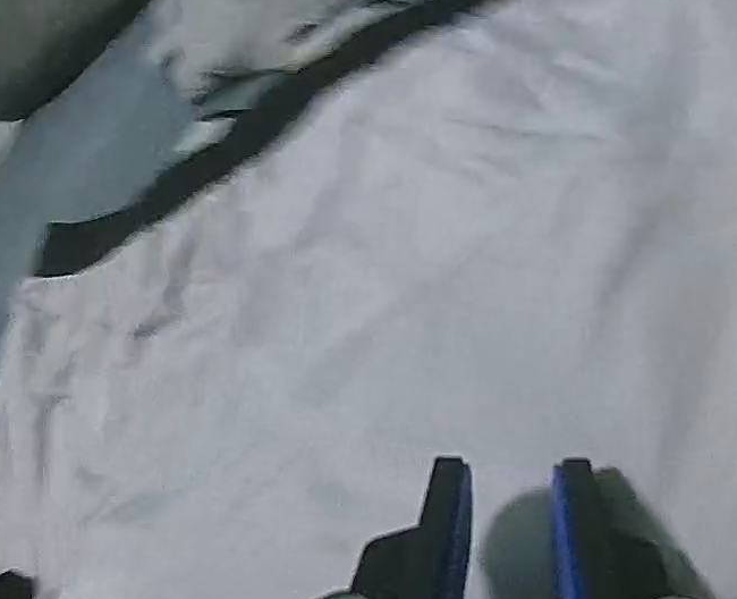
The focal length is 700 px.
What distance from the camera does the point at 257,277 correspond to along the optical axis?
0.260m

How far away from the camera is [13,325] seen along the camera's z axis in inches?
16.73

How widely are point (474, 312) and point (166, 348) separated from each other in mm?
167

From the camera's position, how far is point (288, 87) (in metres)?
0.311

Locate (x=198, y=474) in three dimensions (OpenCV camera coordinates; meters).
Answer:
(-0.059, 0.058, 0.230)

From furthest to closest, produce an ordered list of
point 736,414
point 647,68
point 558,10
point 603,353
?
point 558,10
point 647,68
point 603,353
point 736,414

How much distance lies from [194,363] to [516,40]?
0.167 metres

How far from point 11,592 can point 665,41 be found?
33.5 centimetres

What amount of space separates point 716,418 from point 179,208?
11.22 inches

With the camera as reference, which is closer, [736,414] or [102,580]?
[736,414]

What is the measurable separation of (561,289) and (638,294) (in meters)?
0.020

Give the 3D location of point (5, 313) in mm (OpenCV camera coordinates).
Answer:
(-357, 12, 617)

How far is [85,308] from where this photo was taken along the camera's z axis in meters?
0.373

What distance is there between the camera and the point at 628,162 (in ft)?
0.518

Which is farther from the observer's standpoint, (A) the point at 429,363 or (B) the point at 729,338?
(A) the point at 429,363

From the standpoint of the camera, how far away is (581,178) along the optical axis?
0.550 ft

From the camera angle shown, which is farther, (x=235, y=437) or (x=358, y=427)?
(x=235, y=437)

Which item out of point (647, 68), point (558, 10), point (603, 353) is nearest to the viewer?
point (603, 353)

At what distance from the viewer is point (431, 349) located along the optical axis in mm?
174

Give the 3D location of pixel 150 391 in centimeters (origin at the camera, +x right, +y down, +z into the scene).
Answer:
(-9.3, 3.8, 28.5)

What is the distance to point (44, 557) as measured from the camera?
0.951 ft

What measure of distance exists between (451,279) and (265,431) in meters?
0.076

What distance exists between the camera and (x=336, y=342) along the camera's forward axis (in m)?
0.207
